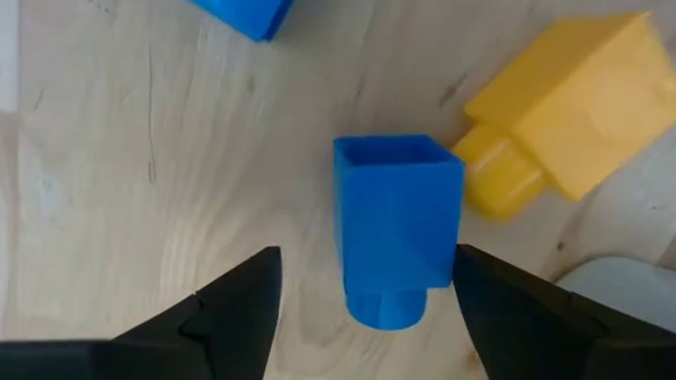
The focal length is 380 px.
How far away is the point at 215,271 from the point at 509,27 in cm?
12.4

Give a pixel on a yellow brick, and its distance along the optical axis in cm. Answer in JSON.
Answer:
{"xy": [566, 119], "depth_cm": 9.1}

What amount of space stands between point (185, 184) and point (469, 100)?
0.309 ft

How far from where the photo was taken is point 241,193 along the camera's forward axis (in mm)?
123

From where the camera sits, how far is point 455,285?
10.5 centimetres

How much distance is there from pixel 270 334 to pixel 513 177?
0.074 metres

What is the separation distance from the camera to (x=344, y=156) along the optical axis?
9.7cm

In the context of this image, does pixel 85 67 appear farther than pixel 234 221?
No

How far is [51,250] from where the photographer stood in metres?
0.124

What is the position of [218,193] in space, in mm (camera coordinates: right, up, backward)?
(-39, -1, -123)

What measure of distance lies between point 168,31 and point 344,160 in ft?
0.206

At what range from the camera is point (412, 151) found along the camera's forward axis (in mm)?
101

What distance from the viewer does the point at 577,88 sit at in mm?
89

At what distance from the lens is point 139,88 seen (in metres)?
0.108

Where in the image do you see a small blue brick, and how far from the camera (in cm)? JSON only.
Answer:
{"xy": [397, 228], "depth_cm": 9.2}

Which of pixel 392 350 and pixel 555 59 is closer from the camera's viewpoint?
pixel 555 59

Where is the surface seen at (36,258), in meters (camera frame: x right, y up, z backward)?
(-0.102, -0.023, -0.124)

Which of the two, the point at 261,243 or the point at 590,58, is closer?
the point at 590,58

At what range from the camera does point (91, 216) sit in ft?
0.397
